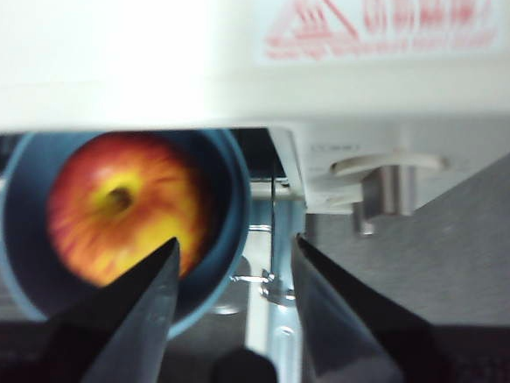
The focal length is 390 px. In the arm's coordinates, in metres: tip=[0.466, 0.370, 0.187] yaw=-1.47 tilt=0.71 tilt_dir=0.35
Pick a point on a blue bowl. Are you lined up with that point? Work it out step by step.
Blue bowl: at (44, 288)
Going straight down, the gripper lands at: (276, 271)
Gap right in the image ≈ -0.094 m
Gap up in the image ≈ -0.013 m
Image right, in the arm's axes = (cos(yaw), sin(yaw)) = (cos(-1.47), sin(-1.47)) = (0.101, -0.995)
Image up, in the arm's axes = (-sin(yaw), cos(yaw)) = (0.995, 0.101)
Move = gap right × image right + gap up × image up = -0.094 × (0.101, -0.995) + (-0.013) × (0.995, 0.101) = (-0.022, 0.092) m
Goal = tip + move = (0.466, 0.370) + (-0.022, 0.092) = (0.444, 0.462) m
Length of the move = √((-0.022)² + 0.092²) = 0.095 m
Lined up (within 0.02 m)? 0.095 ≥ 0.02, so no
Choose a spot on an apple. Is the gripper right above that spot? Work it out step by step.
Apple: at (129, 192)
Going straight down, the gripper lands at: (276, 271)
Gap right in the image ≈ -0.046 m
Gap up in the image ≈ 0.024 m
Image right, in the arm's axes = (cos(yaw), sin(yaw)) = (cos(-1.47), sin(-1.47)) = (0.101, -0.995)
Image up, in the arm's axes = (-sin(yaw), cos(yaw)) = (0.995, 0.101)
Move = gap right × image right + gap up × image up = -0.046 × (0.101, -0.995) + 0.024 × (0.995, 0.101) = (0.019, 0.048) m
Goal = tip + move = (0.466, 0.370) + (0.019, 0.048) = (0.485, 0.418) m
Length of the move = √(0.019² + 0.048²) = 0.052 m
Lined up (within 0.02 m)? 0.052 ≥ 0.02, so no
